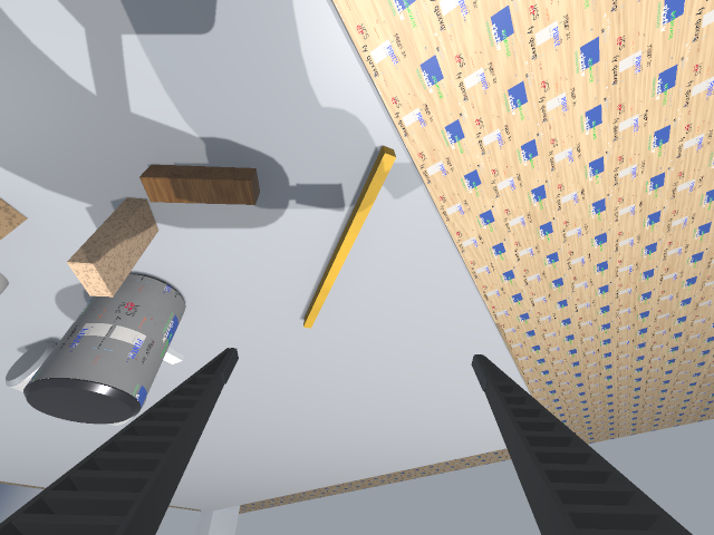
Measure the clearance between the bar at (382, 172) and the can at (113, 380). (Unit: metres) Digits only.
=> 0.122
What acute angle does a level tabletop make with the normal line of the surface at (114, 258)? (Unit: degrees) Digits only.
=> 0
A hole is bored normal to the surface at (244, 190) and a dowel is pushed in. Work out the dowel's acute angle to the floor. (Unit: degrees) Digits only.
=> 89
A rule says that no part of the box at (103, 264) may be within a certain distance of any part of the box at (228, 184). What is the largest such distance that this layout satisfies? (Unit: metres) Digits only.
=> 0.017
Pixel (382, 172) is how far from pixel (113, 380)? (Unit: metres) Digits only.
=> 0.245
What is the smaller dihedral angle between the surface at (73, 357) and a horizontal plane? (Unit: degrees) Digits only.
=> 90
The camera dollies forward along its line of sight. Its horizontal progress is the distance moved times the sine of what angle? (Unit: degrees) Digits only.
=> 44
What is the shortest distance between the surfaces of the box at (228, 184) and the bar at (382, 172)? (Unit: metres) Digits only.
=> 0.073
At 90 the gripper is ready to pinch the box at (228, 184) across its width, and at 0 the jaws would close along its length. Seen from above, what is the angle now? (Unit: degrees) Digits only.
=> 3
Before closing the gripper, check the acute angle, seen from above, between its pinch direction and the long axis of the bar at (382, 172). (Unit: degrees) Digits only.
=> 69
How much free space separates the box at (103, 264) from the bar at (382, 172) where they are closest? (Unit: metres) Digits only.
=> 0.145
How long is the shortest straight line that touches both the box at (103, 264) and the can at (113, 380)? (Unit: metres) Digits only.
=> 0.053
